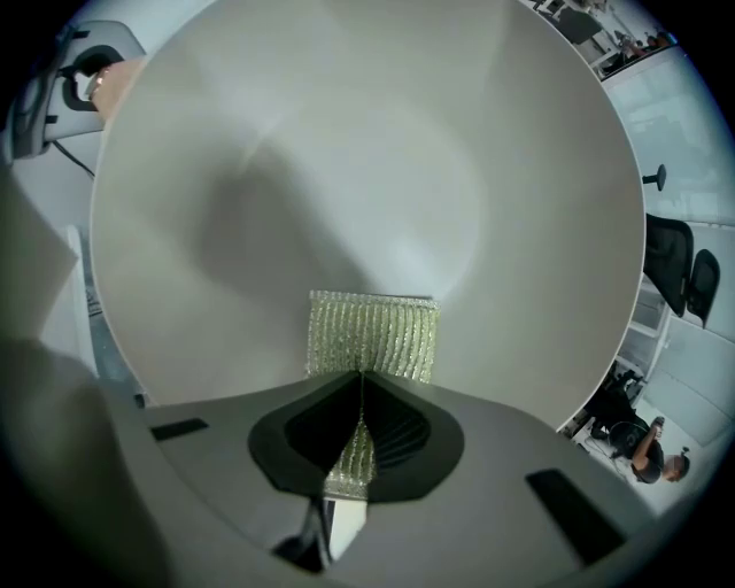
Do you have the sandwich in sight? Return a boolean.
False
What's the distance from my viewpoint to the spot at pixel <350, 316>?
12.0cm.
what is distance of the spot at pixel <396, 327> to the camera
11.9cm.
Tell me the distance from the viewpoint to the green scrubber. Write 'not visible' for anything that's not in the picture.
11.9cm.
